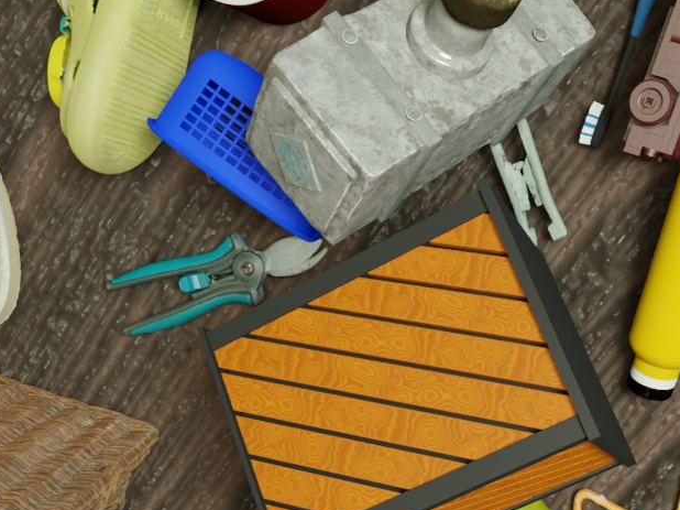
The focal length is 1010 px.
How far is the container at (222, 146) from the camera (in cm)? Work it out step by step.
Endpoints: (159, 114), (321, 237)
Physical size ≈ 11.8 cm
Apparent size = √((321 - 159)² + (237 - 114)²) = 203 px
Distance from the camera = focal length · physical size / apparent size = 1010 · 11.8 / 203 = 58.7 cm
